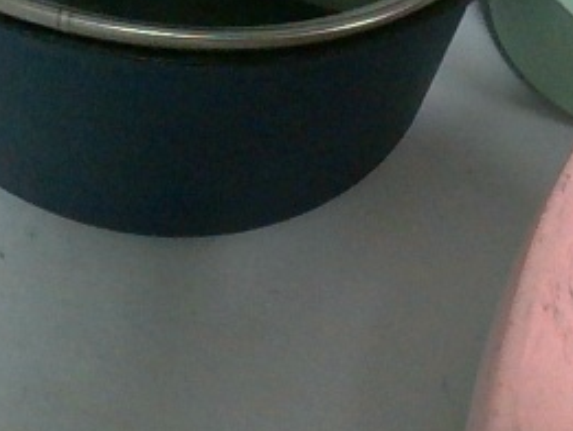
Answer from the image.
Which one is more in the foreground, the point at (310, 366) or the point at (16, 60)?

Between the point at (310, 366) and the point at (16, 60), the one more in the foreground is the point at (16, 60).

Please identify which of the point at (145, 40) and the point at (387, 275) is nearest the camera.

Between the point at (145, 40) and the point at (387, 275), the lens is nearest to the point at (145, 40).

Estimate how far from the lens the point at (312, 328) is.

From the viewpoint of this photo, the point at (312, 328) is 233 mm away.

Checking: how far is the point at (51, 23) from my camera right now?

The camera sees the point at (51, 23) at a depth of 157 mm.

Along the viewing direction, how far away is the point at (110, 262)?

Along the camera's viewing axis, the point at (110, 262) is 234 mm out.

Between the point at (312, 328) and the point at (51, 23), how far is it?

Straight-line distance, the point at (51, 23) to the point at (312, 328): 109 mm.

